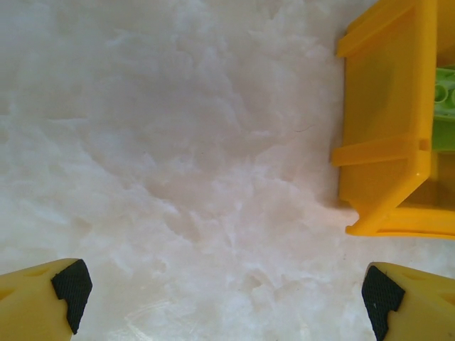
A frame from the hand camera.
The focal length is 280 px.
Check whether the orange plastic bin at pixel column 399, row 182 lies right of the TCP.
yes
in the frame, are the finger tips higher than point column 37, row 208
no
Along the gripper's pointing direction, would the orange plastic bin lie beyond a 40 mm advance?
yes
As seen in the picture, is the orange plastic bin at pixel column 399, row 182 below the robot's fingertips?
no
